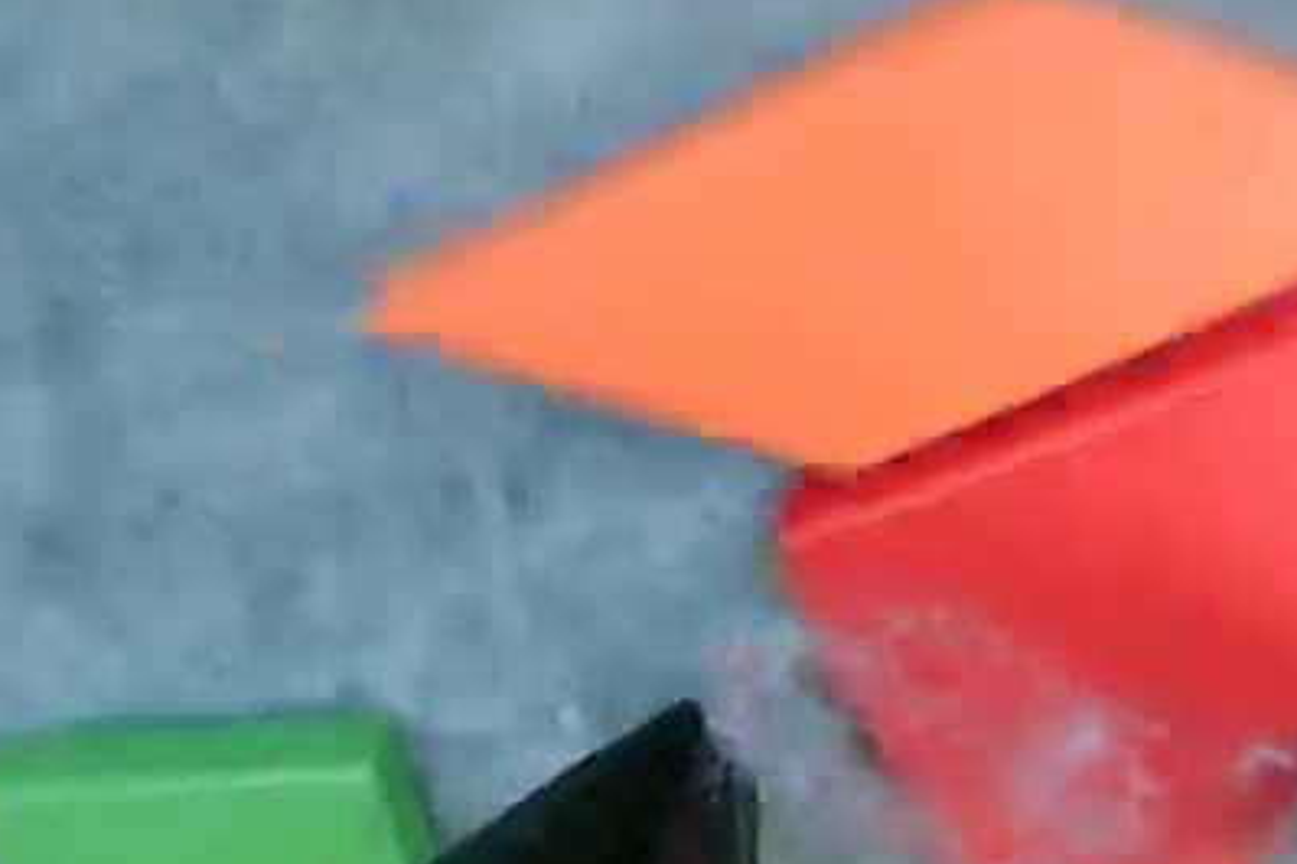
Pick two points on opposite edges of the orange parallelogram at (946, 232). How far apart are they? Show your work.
Real size: about 2.6 cm
Edges: (861, 31), (1019, 403)
Apparent size = sqrt((1019 - 861)^2 + (403 - 31)^2) = 404 px
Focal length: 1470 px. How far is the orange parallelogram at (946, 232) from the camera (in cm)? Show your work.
Distance from the camera = focal length * real size / apparent size = 1470 * 2.6 / 404 = 9.5 cm
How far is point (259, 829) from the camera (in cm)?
11.2
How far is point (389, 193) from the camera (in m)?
0.096
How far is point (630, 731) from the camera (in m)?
0.118
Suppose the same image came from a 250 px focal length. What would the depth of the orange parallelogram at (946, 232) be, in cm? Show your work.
Distance from the camera = focal length * real size / apparent size = 250 * 2.6 / 404 = 1.6 cm
